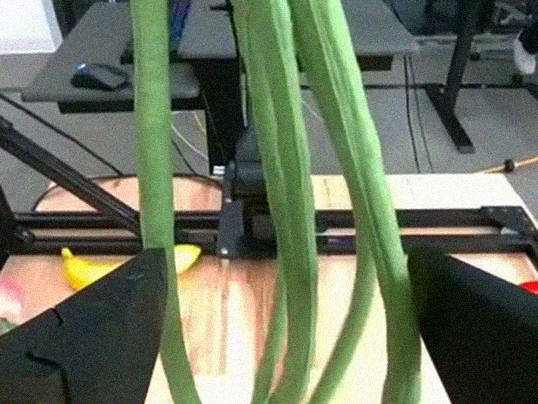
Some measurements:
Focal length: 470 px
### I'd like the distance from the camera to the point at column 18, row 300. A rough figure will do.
53 cm

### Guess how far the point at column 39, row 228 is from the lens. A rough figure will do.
67 cm

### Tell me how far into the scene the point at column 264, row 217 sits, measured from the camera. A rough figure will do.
62 cm

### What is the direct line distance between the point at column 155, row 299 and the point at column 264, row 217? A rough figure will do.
53 cm

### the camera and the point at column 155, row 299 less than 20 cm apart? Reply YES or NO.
YES

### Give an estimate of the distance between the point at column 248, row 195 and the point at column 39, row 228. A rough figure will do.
32 cm

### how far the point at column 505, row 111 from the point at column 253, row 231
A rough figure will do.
261 cm

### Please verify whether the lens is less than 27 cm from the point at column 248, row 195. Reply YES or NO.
NO

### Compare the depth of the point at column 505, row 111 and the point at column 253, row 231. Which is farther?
the point at column 505, row 111

